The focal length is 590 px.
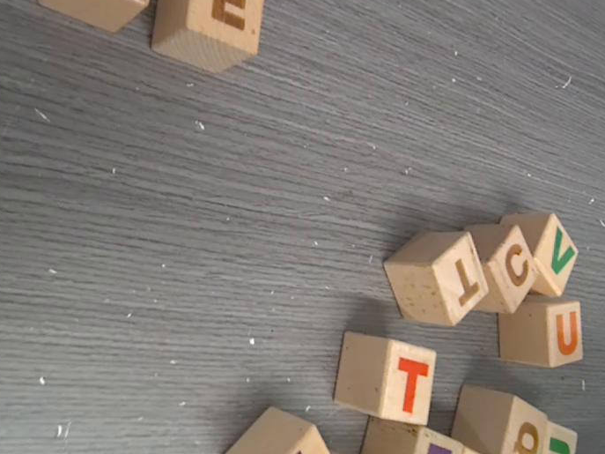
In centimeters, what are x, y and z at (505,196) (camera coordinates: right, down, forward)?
(11.0, -1.7, 35.6)

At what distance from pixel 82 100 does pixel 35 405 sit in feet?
0.323

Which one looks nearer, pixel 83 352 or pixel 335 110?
pixel 83 352

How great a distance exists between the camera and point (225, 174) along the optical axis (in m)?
0.235

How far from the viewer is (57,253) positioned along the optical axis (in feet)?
0.625

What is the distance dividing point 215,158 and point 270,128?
0.031 meters

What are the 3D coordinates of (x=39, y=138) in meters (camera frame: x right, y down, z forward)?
(-0.089, -0.028, 0.187)

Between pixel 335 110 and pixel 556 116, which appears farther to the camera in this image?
pixel 556 116

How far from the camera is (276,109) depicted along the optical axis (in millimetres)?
253

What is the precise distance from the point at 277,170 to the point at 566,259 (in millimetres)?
170

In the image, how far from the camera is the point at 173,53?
0.709 feet

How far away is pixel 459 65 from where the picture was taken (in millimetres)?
335

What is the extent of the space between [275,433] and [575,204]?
26.5cm

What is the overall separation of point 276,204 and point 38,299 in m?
0.105

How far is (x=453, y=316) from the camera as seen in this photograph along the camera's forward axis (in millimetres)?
276

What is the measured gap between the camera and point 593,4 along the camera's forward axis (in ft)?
1.410

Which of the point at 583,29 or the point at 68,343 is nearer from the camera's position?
the point at 68,343

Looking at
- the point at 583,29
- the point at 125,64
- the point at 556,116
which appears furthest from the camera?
the point at 583,29

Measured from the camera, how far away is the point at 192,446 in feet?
0.727

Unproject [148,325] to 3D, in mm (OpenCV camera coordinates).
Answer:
(-58, 34, 212)

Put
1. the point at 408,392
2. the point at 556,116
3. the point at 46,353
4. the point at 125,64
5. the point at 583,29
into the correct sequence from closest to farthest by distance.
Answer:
the point at 46,353 < the point at 125,64 < the point at 408,392 < the point at 556,116 < the point at 583,29

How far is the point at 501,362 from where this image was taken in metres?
0.347

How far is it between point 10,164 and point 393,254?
0.178 m
